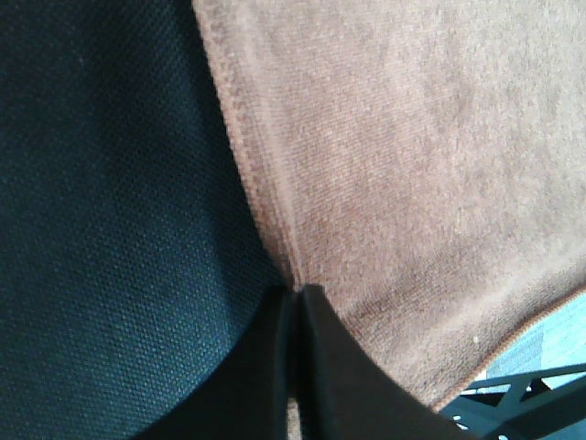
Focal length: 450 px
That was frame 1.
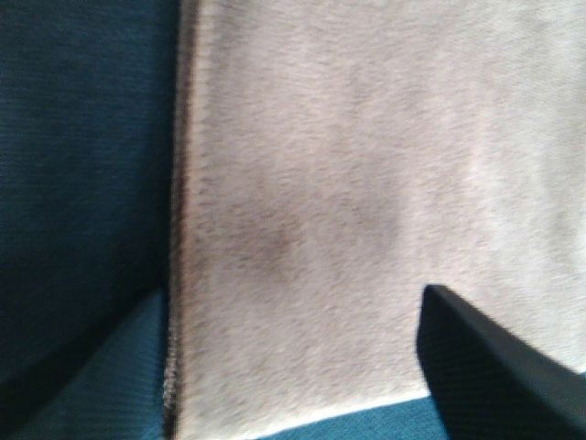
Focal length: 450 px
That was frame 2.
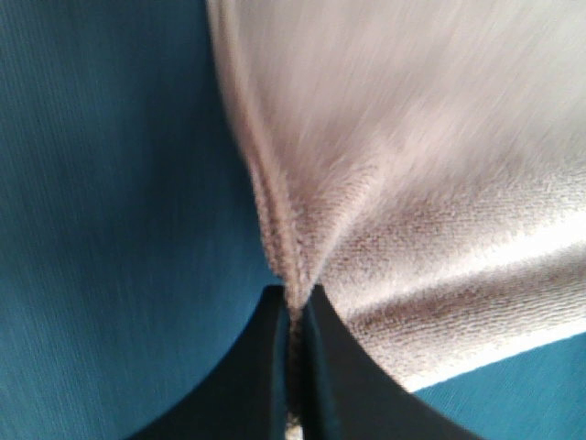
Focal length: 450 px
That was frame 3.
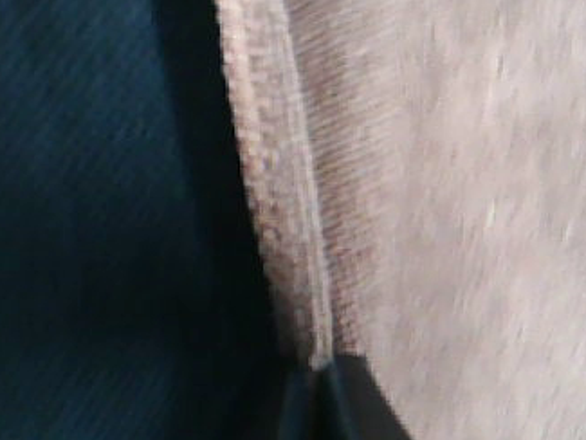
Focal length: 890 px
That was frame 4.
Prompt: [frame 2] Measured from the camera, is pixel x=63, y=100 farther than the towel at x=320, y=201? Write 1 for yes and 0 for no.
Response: 0

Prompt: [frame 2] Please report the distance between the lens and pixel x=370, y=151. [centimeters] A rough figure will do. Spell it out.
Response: thirteen centimetres

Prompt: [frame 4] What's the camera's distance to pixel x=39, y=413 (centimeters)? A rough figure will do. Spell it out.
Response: twelve centimetres

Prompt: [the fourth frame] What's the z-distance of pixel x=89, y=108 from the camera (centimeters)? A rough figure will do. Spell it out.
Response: twelve centimetres

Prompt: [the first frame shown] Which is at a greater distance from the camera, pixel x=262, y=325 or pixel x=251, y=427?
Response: pixel x=262, y=325

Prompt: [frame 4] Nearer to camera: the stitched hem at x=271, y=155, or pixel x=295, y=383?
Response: pixel x=295, y=383

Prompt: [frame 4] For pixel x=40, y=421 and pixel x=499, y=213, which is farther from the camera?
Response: pixel x=499, y=213

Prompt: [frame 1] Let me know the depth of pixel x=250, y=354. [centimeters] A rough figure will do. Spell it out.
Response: eight centimetres

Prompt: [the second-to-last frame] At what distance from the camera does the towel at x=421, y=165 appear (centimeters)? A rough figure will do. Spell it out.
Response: sixteen centimetres

